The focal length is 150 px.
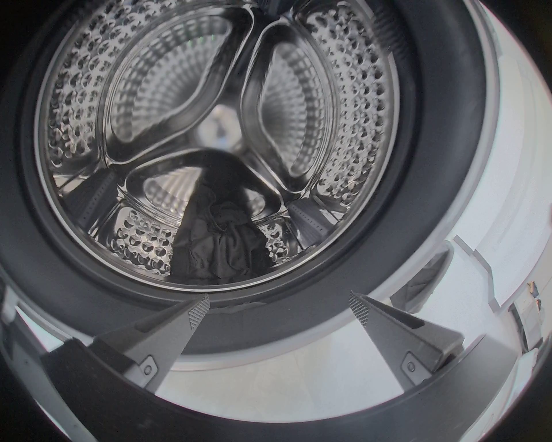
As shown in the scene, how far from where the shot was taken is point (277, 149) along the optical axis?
0.986 ft

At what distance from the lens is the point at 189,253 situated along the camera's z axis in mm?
249

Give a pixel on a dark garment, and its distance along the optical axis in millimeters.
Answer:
(218, 242), 266 millimeters

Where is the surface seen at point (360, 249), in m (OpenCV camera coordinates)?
(0.090, 0.030, 0.145)

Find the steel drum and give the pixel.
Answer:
(144, 86)

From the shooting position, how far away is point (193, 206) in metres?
0.288

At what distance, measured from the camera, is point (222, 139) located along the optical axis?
0.822ft

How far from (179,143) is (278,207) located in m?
0.277

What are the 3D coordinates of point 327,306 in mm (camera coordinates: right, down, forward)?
(53, 88, 136)

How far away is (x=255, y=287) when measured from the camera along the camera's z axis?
17.4cm

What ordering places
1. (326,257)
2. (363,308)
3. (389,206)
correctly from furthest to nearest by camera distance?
(326,257)
(389,206)
(363,308)

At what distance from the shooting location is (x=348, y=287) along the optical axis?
138 mm

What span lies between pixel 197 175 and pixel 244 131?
0.434ft

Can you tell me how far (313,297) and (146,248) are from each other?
0.306m

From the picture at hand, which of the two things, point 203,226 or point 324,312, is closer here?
point 324,312

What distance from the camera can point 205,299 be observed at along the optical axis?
0.297 feet

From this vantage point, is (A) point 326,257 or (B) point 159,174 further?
(B) point 159,174

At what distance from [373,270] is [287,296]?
9.8cm

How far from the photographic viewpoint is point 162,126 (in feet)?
0.655
